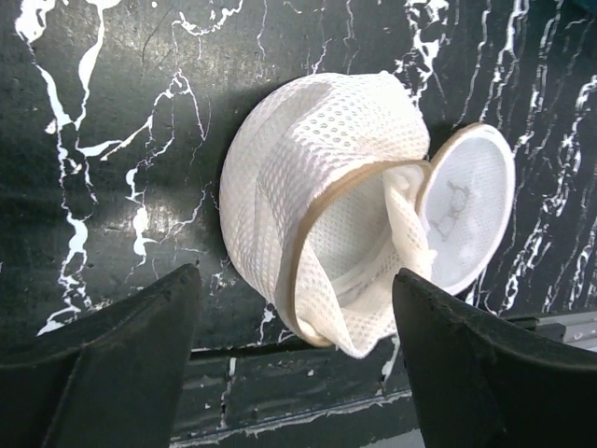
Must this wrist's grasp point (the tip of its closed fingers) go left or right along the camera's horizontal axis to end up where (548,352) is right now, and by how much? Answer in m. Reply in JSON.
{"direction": "right", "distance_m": 0.046}

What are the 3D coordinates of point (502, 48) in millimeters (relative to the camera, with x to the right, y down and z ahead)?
(180, -155, 353)

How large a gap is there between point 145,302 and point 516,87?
394 millimetres

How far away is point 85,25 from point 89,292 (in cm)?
14.3

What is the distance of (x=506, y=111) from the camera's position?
379 millimetres

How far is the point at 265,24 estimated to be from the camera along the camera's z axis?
244 millimetres

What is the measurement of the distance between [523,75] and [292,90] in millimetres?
260

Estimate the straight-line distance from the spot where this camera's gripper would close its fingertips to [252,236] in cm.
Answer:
8.3

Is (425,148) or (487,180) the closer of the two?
(425,148)

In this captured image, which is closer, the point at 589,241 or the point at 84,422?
the point at 84,422

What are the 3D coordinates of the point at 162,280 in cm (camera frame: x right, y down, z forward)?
(-4.3, 1.8, 12.7)

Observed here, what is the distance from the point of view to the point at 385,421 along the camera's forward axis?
1.336ft

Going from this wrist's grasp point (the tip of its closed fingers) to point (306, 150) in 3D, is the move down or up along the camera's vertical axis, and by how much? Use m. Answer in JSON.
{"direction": "up", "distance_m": 0.048}

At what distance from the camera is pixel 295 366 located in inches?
13.02

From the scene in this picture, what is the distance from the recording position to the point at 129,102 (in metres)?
0.218

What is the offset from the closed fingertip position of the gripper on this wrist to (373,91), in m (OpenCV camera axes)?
(0.039, -0.086, 0.056)

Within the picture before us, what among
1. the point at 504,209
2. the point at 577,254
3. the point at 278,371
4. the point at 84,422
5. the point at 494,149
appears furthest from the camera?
the point at 577,254

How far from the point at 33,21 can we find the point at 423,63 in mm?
255

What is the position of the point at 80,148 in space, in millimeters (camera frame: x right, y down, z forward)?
(-115, -40, 213)

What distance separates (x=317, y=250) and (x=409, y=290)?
179mm

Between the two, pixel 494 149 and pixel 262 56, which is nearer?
pixel 262 56

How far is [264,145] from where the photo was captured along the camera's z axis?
22.7 centimetres

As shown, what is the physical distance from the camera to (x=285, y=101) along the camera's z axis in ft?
0.728

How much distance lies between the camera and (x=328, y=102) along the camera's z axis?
0.183 metres

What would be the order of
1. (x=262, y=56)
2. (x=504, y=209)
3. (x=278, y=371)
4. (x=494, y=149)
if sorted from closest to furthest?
(x=262, y=56)
(x=278, y=371)
(x=494, y=149)
(x=504, y=209)

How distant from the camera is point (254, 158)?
0.751ft
